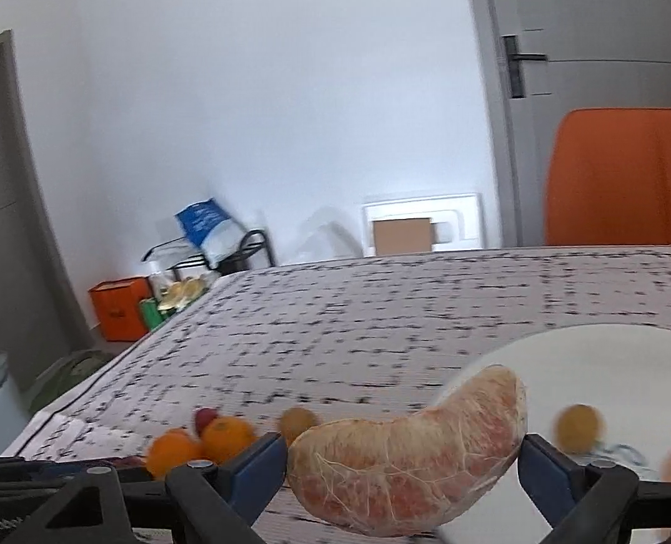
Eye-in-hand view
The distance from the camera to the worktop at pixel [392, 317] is 42 cm.
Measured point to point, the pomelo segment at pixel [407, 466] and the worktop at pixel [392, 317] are 31 cm apart.
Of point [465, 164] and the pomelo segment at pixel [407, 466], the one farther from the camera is point [465, 164].
